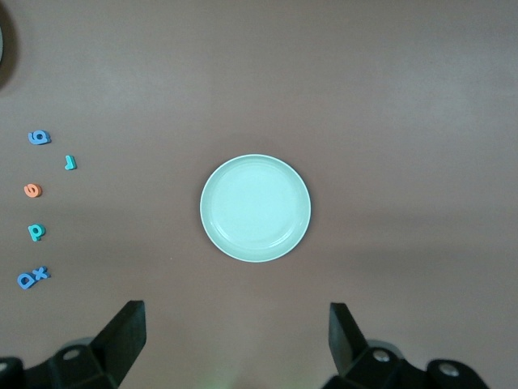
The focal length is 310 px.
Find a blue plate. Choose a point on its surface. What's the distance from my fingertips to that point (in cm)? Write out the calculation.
Where the fingertips would meet: pixel (240, 309), depth ≈ 16.4 cm
Blue plate: pixel (254, 204), depth ≈ 57.9 cm
Forward = object depth - fingertip depth = 57.9 - 16.4 = 41.5 cm
Right of the fingertips ≈ -0.1 cm
Down from the fingertips ≈ -4.3 cm
Distance = sqrt(forward^2 + right^2 + down^2) = sqrt(41.5^2 + (-0.1)^2 + (-4.3)^2) = 41.7 cm
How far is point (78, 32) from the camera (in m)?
0.534
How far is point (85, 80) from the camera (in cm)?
54.9
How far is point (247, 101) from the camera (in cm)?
54.9
